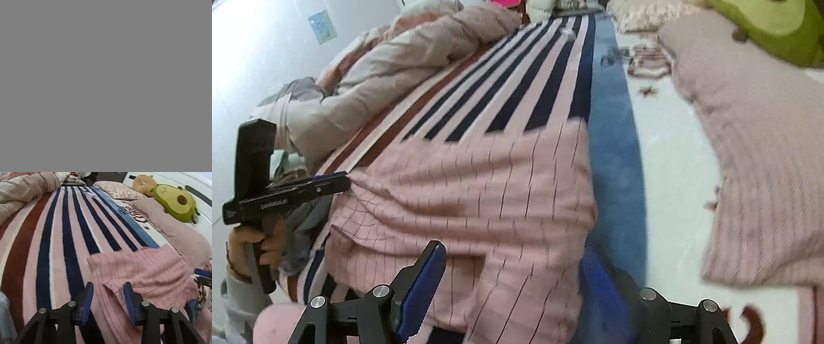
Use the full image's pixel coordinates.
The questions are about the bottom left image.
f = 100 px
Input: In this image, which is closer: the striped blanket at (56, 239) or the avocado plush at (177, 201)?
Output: Looking at the striped blanket at (56, 239) and the avocado plush at (177, 201), the camera sits closer to the striped blanket.
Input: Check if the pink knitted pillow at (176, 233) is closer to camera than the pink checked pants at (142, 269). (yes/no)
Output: No.
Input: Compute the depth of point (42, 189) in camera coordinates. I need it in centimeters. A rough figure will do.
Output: In this image, the depth of point (42, 189) is roughly 47 centimeters.
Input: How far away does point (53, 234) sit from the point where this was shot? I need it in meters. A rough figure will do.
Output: The depth of point (53, 234) is 0.29 meters.
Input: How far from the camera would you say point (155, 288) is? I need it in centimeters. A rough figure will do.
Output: Point (155, 288) appears at a camera distance of 16 centimeters.
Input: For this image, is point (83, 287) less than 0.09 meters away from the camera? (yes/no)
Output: No.
